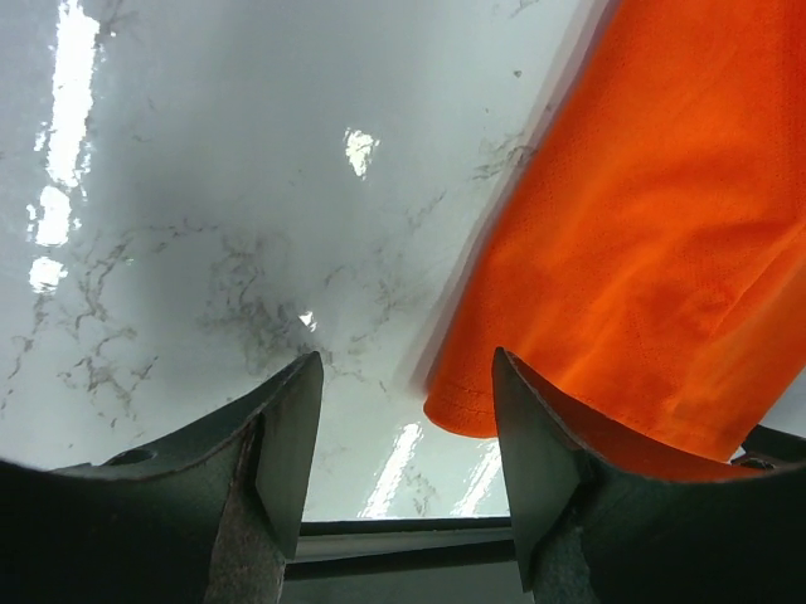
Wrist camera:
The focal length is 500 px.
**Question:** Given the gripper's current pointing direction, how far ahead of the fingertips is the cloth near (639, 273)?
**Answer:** 45 millimeters

